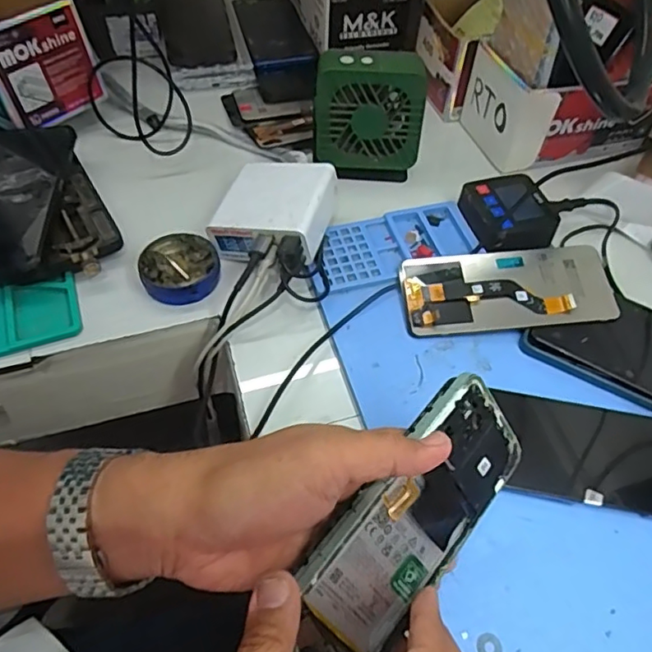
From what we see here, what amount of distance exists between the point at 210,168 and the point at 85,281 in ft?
0.538

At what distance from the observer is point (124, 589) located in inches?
10.65

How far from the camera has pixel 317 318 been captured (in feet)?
1.489

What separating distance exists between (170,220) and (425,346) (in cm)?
28.0

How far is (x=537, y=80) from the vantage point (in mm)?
492

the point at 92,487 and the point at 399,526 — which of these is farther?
the point at 399,526

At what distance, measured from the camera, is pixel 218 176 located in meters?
0.550

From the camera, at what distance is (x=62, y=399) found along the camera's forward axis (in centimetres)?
47.4

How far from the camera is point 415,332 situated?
435 mm

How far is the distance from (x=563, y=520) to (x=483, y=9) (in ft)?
1.730

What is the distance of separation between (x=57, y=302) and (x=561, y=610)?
1.348 ft

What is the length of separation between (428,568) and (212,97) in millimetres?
528

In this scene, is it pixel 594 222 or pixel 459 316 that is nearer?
pixel 459 316

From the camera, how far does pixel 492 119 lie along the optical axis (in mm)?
554

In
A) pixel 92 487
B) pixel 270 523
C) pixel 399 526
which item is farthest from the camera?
pixel 399 526

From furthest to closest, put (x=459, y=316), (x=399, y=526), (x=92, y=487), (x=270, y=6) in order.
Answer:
(x=270, y=6)
(x=459, y=316)
(x=399, y=526)
(x=92, y=487)

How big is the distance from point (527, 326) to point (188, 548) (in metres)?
0.300

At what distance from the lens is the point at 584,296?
439 millimetres

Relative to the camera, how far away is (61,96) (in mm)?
529

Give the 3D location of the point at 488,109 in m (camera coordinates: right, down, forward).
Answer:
(0.162, -0.215, 0.554)

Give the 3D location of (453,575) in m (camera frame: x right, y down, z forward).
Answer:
(0.076, 0.148, 0.339)

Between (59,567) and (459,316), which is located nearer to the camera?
(59,567)

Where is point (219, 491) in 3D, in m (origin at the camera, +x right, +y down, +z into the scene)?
(-0.042, 0.066, 0.231)
